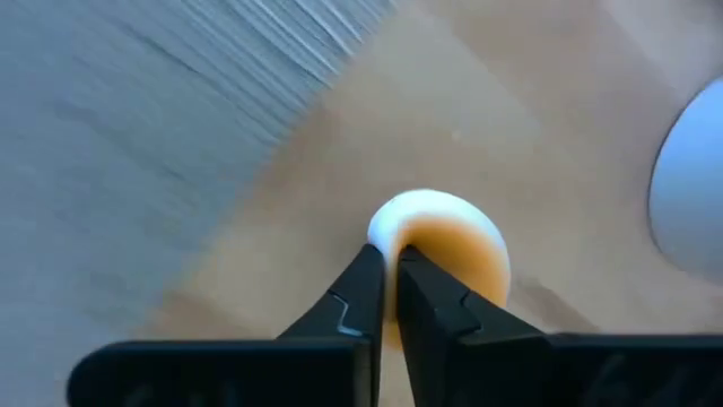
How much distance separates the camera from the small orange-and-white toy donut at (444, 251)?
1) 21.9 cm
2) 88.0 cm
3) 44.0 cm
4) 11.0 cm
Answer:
4
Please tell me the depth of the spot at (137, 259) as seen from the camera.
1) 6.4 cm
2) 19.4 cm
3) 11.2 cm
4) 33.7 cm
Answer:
3
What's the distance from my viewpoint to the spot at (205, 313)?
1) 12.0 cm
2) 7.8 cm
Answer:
1
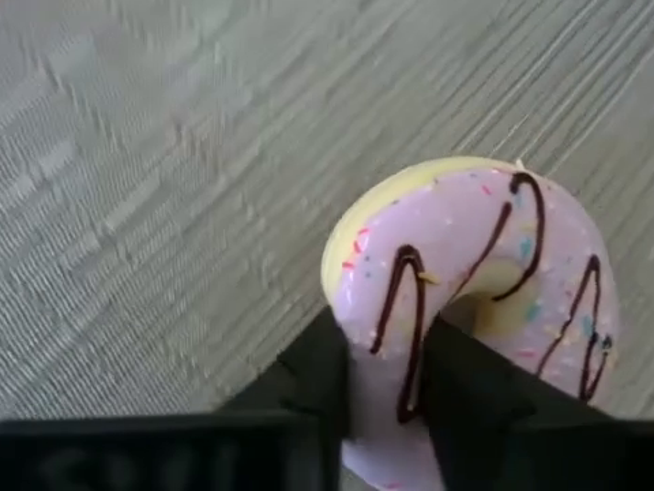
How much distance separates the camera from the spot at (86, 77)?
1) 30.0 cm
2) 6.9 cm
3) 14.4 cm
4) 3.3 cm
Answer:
3
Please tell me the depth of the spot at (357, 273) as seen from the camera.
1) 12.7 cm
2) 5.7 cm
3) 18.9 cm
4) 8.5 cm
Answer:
4
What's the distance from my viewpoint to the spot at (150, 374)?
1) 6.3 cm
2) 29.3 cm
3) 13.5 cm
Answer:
3
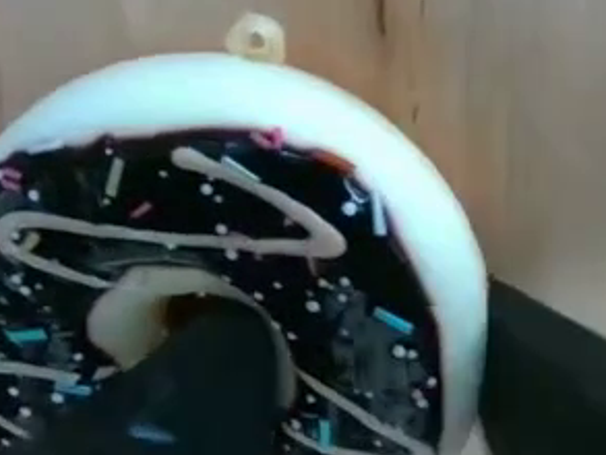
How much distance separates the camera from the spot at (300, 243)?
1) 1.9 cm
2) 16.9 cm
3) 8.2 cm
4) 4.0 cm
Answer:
3
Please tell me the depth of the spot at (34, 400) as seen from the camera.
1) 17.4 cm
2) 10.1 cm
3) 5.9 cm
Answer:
2
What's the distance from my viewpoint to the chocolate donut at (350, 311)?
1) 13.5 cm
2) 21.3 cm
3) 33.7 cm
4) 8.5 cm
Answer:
4
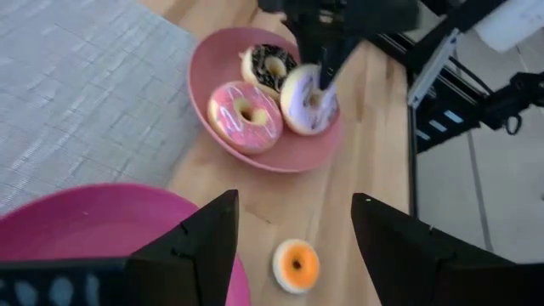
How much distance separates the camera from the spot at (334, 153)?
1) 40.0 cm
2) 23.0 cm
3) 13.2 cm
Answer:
1
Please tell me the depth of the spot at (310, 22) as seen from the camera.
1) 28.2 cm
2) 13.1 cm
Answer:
1
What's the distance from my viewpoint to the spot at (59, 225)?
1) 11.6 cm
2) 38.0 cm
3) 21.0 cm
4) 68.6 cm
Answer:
3
